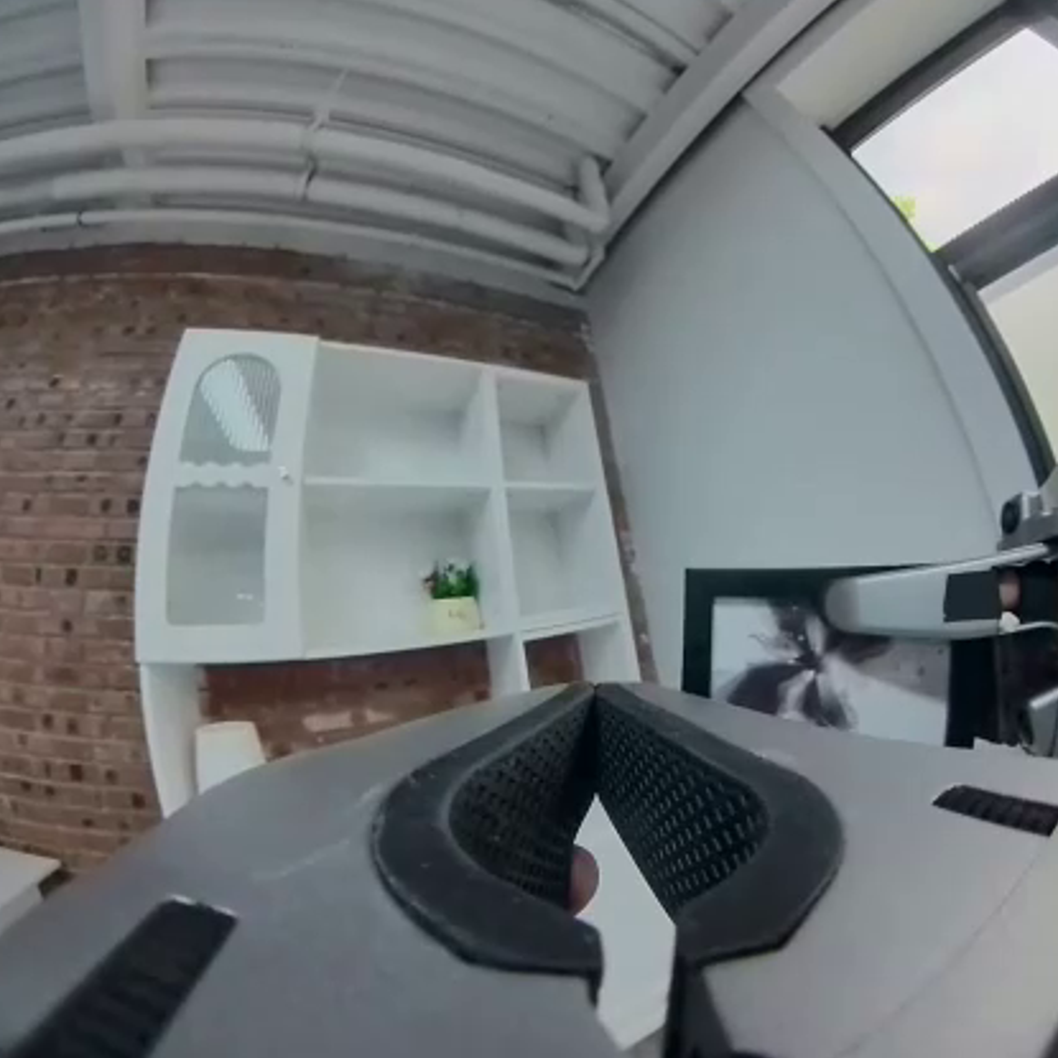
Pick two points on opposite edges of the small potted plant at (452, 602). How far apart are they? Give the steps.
Real size ≈ 16.8 cm
Endpoints: (449, 561), (455, 632)
Size in pixels = √((455 − 449)² + (632 − 561)²) = 71 px
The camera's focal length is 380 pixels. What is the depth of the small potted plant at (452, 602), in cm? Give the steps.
Depth = focal length × real size ÷ size in pixels = 380 × 16.8 ÷ 71 = 89.9 cm
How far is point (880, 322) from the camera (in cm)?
70.1
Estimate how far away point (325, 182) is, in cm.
84.2
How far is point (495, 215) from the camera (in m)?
1.20
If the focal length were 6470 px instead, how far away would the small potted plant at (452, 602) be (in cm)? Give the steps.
Depth = focal length × real size ÷ size in pixels = 6470 × 16.8 ÷ 71 = 1530.9 cm
